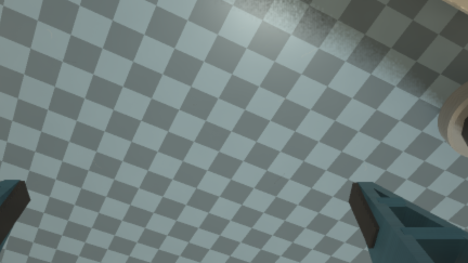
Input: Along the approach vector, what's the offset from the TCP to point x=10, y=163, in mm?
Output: 216 mm
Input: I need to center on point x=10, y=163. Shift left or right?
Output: left
